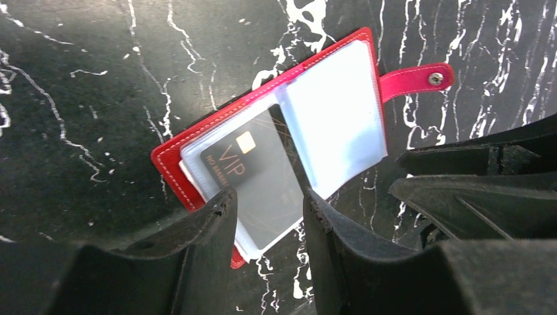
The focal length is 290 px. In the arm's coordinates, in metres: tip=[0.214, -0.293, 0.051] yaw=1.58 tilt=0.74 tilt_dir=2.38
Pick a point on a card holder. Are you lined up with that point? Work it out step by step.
Card holder: at (330, 93)
Going straight down, the gripper lands at: (245, 176)
Gap right in the picture ≈ 0.061 m
Gap up in the picture ≈ 0.044 m
Picture right, in the arm's axes = (cos(yaw), sin(yaw)) = (cos(1.58), sin(1.58)) = (-0.009, 1.000)
Picture up, in the arm's axes = (-sin(yaw), cos(yaw)) = (-1.000, -0.009)
Move = gap right · picture right + gap up · picture up = 0.061 · (-0.009, 1.000) + 0.044 · (-1.000, -0.009) = (-0.045, 0.061) m
New position = tip + move = (0.214, -0.293) + (-0.045, 0.061) = (0.169, -0.232) m
Distance to move = √((-0.045)² + 0.061²) = 0.076 m
Lined up (within 0.02 m)? 0.076 ≥ 0.02, so no
